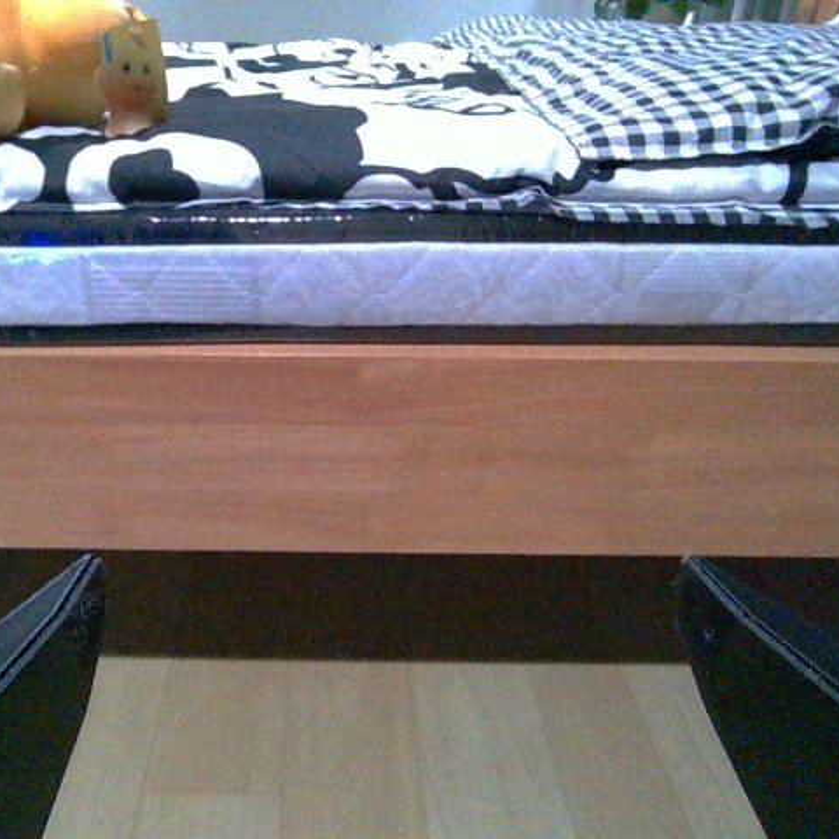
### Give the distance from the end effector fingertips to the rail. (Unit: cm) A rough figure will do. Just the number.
38

